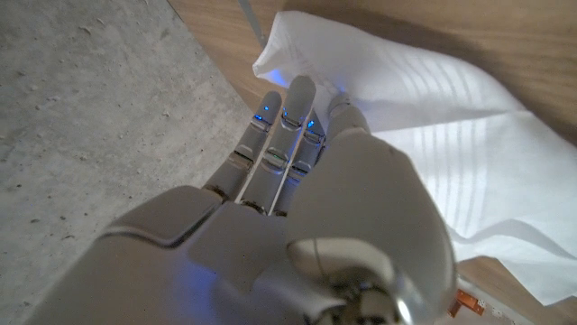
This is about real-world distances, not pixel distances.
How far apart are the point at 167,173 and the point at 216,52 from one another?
0.245m

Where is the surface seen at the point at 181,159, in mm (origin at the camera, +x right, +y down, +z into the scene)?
(-218, -16, 422)

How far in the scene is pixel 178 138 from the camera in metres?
0.397

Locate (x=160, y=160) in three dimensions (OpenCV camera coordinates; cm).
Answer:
(-24.4, -1.3, 39.1)

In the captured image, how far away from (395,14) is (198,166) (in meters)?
0.436

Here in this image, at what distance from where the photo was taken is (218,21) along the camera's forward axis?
237 mm

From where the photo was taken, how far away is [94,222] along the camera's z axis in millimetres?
367

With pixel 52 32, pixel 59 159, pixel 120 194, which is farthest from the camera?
pixel 120 194

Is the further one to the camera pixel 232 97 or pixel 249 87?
pixel 232 97

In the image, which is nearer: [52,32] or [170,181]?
[52,32]

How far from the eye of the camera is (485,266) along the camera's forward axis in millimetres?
309

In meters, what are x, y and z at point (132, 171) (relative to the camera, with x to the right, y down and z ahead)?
(-0.277, 0.006, 0.365)

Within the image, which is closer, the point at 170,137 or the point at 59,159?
the point at 59,159

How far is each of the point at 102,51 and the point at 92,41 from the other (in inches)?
0.52

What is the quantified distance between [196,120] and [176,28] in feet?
0.488

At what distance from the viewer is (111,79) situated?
281 millimetres

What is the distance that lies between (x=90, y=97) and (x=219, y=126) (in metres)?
0.210

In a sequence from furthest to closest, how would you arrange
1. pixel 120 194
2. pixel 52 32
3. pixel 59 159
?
pixel 120 194
pixel 59 159
pixel 52 32

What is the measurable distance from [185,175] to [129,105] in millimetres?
170

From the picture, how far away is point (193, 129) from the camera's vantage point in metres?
0.410

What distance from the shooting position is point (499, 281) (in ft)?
1.031

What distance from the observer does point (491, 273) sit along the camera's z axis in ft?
1.019

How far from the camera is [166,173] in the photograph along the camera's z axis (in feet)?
1.356
